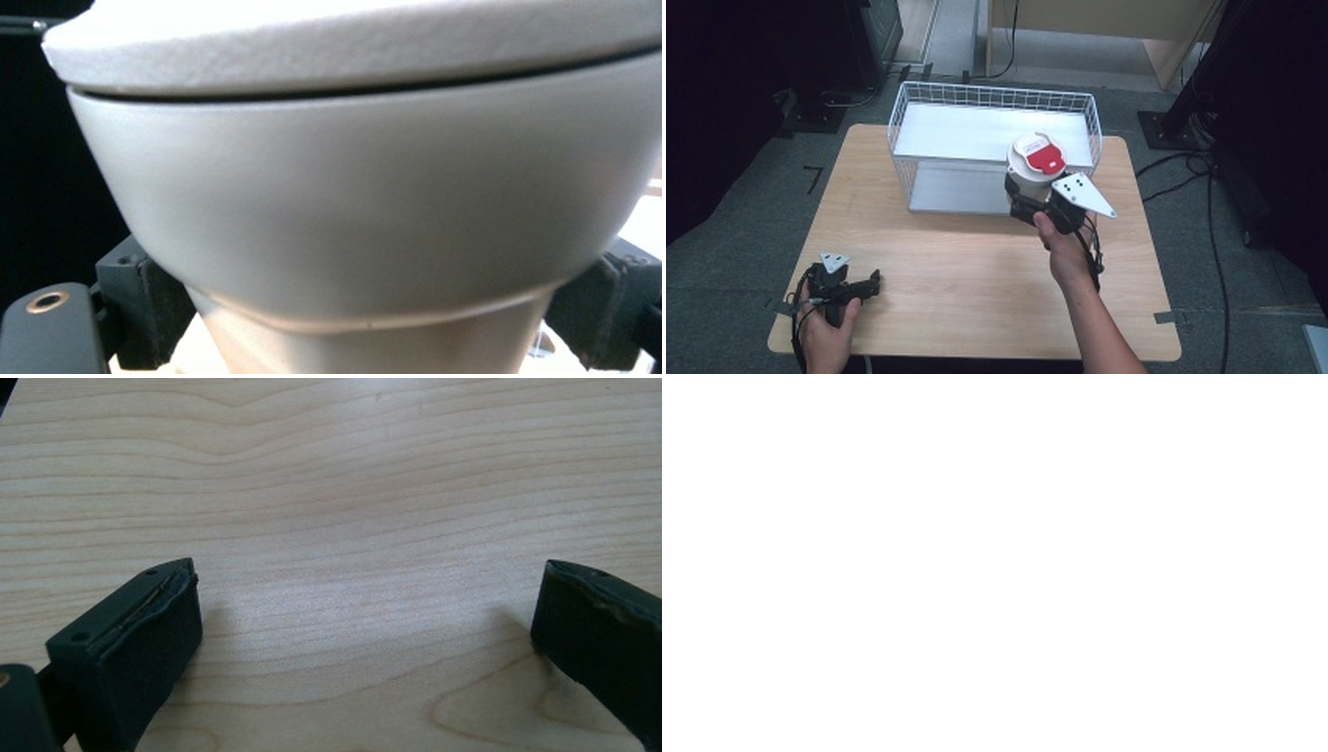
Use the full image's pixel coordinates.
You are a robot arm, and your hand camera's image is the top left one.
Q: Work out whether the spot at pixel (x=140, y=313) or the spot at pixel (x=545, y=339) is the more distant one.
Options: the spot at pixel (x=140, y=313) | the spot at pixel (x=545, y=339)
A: the spot at pixel (x=545, y=339)
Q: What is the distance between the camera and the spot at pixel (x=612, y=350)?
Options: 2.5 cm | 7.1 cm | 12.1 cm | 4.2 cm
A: 7.1 cm
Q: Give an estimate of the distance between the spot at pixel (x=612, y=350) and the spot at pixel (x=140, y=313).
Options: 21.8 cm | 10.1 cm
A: 10.1 cm
